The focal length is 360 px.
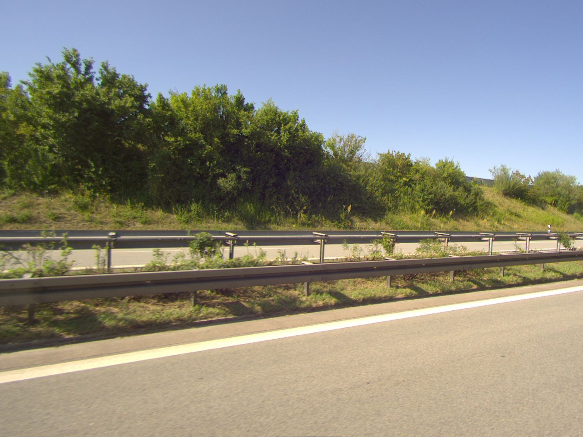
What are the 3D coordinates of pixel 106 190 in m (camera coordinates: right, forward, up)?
(-10.76, 21.70, 1.56)

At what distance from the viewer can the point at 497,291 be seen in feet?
26.0

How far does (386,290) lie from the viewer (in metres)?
7.13

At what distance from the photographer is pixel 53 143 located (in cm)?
1990

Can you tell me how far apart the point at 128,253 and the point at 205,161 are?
46.1 feet

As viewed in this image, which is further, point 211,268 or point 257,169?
point 257,169

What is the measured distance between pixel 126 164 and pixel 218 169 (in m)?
5.45

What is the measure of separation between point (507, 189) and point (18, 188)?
5011 centimetres

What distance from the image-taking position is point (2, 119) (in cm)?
2121

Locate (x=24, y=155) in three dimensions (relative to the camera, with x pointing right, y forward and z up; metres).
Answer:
(-14.47, 20.62, 3.32)

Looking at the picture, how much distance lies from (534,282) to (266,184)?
18.9 metres

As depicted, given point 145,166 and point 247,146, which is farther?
point 247,146

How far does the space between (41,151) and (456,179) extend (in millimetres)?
35547

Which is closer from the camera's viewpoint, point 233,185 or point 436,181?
point 233,185

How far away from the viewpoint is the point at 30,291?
14.6ft

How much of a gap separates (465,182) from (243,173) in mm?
27178

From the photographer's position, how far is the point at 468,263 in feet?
26.5

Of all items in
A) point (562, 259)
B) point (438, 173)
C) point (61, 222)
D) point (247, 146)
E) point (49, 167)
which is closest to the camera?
point (562, 259)

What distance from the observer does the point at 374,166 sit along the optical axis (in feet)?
112

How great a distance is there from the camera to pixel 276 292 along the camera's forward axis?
21.1ft

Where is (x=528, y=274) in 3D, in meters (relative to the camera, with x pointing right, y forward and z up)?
(6.55, 9.46, -1.48)

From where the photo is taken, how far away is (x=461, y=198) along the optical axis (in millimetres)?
35988

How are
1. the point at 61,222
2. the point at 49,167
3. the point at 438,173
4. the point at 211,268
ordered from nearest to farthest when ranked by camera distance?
the point at 211,268 → the point at 61,222 → the point at 49,167 → the point at 438,173
